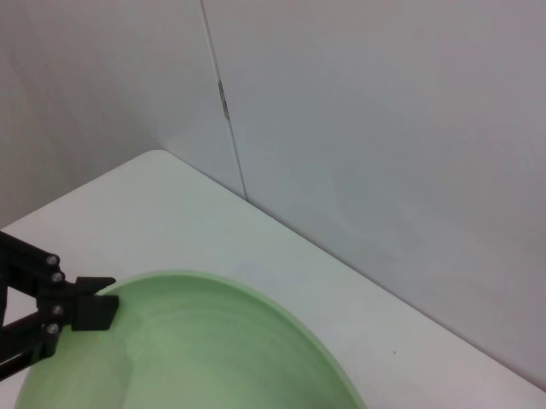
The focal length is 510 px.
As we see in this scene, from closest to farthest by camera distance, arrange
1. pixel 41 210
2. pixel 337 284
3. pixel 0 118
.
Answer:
pixel 337 284
pixel 41 210
pixel 0 118

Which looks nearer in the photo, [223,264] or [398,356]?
[398,356]

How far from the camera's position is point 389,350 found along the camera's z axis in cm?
46.2

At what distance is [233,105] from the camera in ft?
1.819

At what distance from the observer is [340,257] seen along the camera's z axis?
1.815 ft

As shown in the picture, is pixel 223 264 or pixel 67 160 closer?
pixel 223 264

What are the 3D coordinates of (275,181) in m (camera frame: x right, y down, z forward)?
(-0.003, -0.026, 0.572)

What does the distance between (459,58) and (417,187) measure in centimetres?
11.6

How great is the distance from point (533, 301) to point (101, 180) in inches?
22.37

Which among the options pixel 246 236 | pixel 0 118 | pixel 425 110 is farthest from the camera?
pixel 0 118

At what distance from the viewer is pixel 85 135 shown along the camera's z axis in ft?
3.449

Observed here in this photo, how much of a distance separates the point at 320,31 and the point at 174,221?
1.074 feet

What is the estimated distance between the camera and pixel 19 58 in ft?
3.692

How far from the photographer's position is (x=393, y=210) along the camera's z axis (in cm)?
44.5

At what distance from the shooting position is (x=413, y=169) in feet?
1.312

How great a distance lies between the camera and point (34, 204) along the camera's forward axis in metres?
1.347

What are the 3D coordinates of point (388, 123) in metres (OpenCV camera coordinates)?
(0.084, -0.063, 0.394)

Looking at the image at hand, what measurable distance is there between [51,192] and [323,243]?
102.4 centimetres

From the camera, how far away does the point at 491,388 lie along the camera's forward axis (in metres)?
0.424

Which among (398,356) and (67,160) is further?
(67,160)

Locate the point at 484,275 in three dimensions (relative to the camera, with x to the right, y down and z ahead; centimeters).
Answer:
(15.9, 5.4, 40.3)

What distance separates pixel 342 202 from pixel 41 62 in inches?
30.71

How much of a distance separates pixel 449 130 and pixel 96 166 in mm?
913
